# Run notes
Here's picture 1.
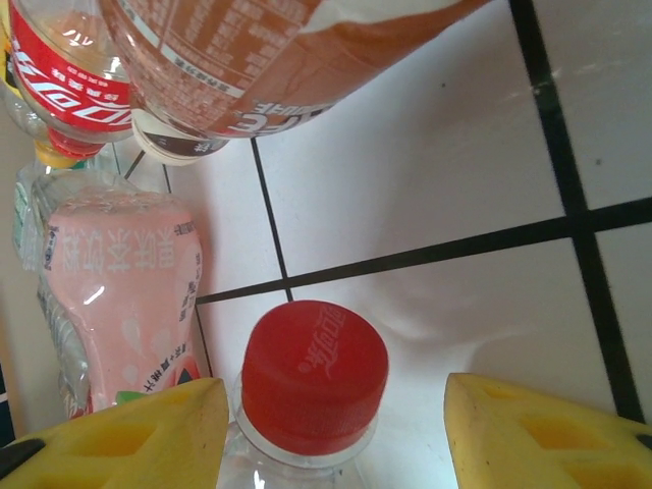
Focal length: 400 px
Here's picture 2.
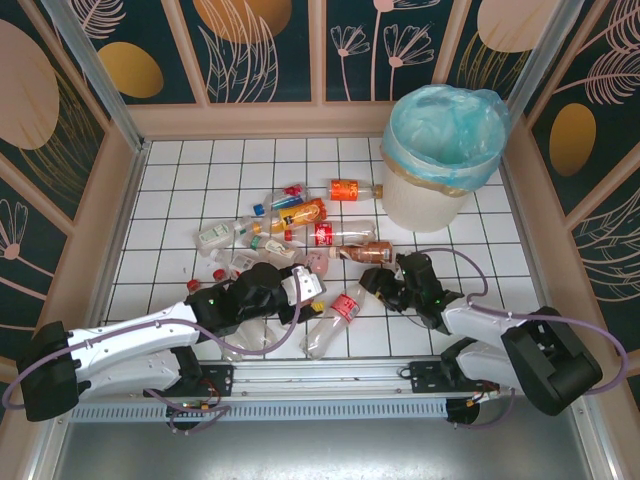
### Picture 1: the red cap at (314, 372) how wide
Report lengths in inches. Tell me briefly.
Side to side, the width of the red cap at (314, 372) is about 1.1in.

